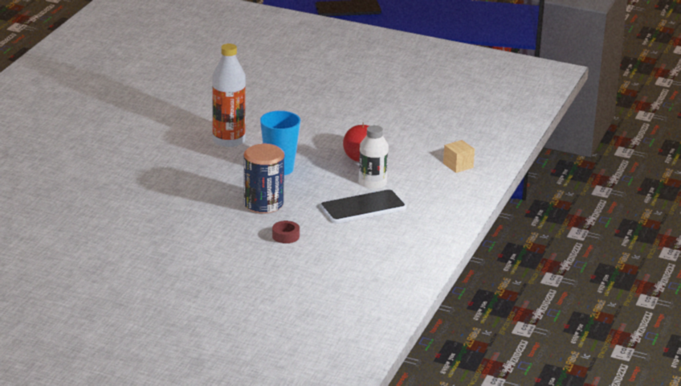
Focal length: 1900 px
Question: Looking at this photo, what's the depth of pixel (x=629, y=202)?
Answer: 4.9 m

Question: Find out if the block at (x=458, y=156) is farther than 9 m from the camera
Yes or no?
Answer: no

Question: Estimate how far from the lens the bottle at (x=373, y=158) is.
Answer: 3.5 m

